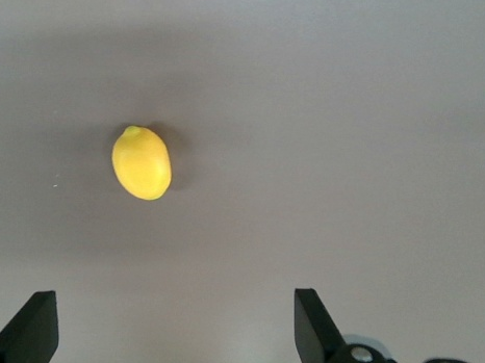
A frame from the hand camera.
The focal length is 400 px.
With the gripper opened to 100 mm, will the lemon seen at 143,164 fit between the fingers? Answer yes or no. yes
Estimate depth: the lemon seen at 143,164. From the viewpoint of this photo, the lemon seen at 143,164 is 45 cm away.
